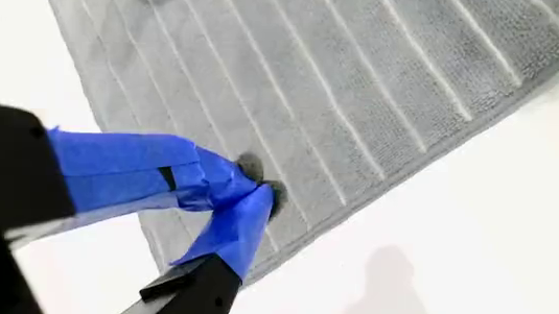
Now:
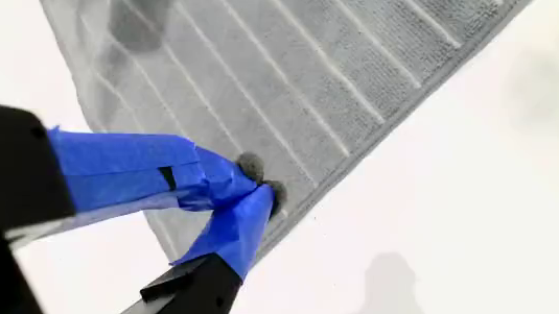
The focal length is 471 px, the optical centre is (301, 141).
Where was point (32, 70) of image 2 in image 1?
[33, 56]
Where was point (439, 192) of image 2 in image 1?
[441, 186]
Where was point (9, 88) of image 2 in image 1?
[10, 74]
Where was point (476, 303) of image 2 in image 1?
[476, 296]
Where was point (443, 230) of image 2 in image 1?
[444, 223]
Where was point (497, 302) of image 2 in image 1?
[497, 295]
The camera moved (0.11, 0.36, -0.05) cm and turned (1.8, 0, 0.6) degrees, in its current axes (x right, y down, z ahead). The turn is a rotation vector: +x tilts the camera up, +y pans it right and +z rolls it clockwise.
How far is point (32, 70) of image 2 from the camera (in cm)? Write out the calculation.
In image 1: (33, 56)
Lens distortion: small
Corrected for the turn = (33, 56) rotated by (-1.8, 0, -0.6) degrees = (34, 74)
Disparity in y = 74 - 70 = 4 px, too small to triangulate
Estimated depth ~ 36.0 cm
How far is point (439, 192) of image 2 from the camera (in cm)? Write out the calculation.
In image 1: (441, 186)
Lens distortion: small
Corrected for the turn = (441, 186) rotated by (-1.8, 0, -0.6) degrees = (442, 200)
Disparity in y = 200 - 192 = 8 px, too small to triangulate
Estimated depth ~ 22.1 cm
